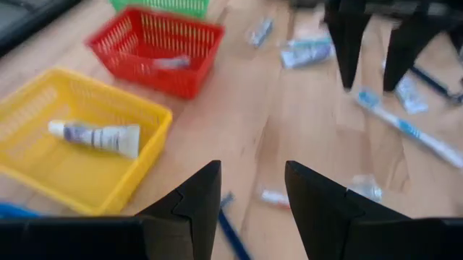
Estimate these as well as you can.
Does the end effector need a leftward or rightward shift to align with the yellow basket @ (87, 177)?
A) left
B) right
A)
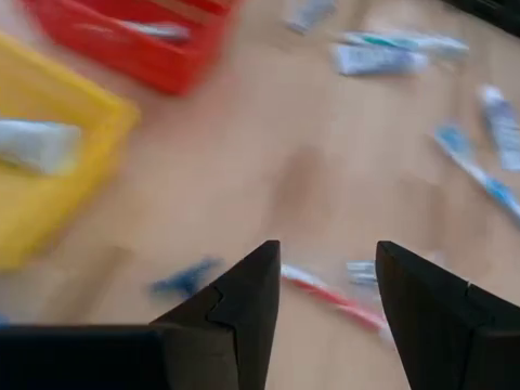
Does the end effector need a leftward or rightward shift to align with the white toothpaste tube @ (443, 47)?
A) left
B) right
B)
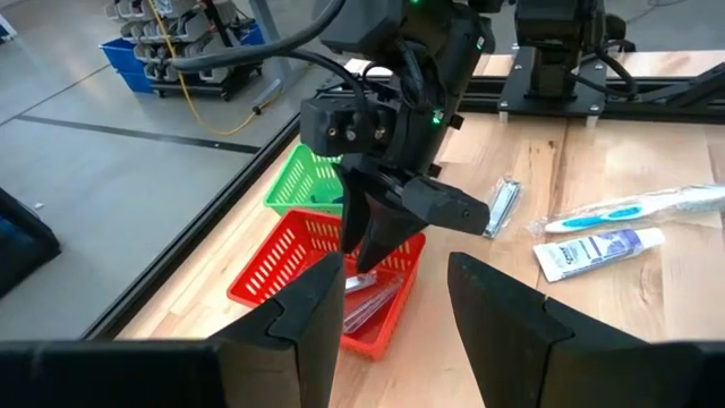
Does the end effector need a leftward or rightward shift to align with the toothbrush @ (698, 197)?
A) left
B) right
B)
